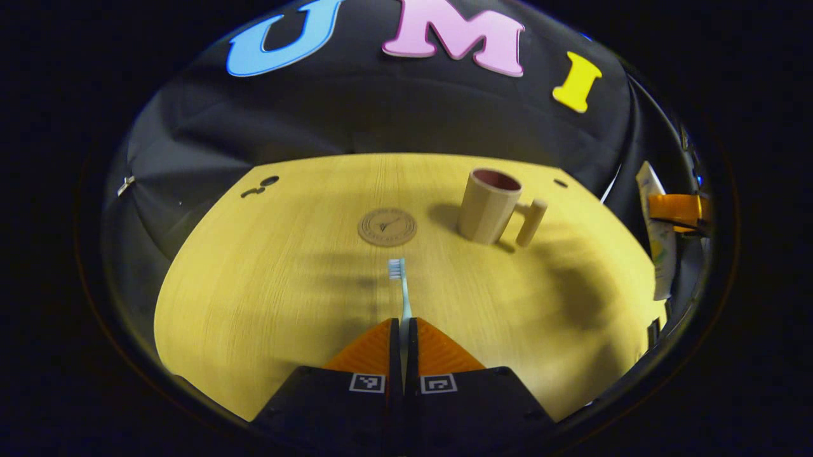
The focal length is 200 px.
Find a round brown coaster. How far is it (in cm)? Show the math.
Location: (388, 226)
Edges: (358, 227), (416, 227)
Span in pixels = 416 - 358 = 58 px
Actual span ~ 9.0 cm
Distance = focal length * actual span / span in pixels = 200 * 9.0 / 58 = 31.0 cm
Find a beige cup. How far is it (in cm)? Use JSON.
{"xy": [490, 205], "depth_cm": 23.2}
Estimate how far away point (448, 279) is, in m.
0.242
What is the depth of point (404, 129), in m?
0.453
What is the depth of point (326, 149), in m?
0.479
